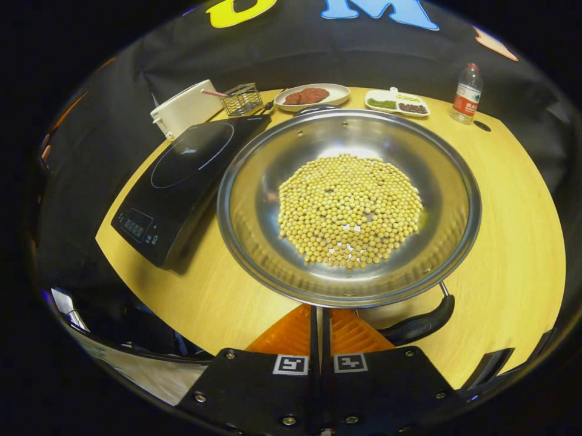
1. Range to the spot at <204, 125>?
39.9 centimeters
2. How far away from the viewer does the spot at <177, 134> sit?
45.9 centimeters
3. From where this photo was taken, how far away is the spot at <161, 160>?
35.1 centimeters
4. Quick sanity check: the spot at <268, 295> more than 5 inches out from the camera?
yes
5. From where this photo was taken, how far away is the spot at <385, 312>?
16.4 centimeters
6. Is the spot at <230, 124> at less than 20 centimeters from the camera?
no
